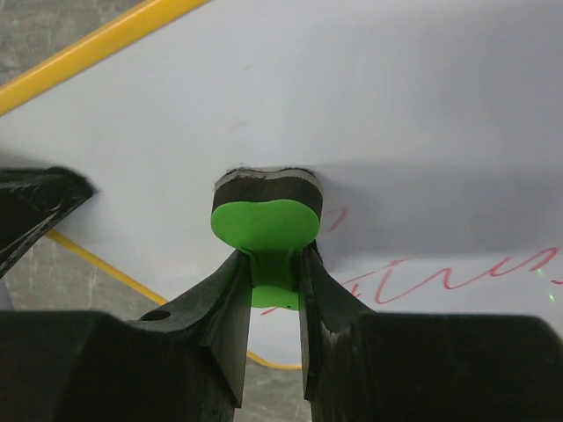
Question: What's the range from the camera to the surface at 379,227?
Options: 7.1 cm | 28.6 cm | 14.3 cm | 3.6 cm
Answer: 14.3 cm

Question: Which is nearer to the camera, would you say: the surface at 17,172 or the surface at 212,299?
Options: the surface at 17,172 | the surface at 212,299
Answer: the surface at 212,299

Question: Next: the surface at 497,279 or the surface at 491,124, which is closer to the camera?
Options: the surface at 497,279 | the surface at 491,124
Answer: the surface at 491,124

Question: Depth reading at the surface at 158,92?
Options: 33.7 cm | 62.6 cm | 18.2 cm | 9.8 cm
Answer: 9.8 cm

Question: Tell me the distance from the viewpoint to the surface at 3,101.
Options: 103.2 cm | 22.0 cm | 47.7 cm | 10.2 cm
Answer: 10.2 cm

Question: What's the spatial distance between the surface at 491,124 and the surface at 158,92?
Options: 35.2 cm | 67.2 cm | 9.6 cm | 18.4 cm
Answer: 9.6 cm

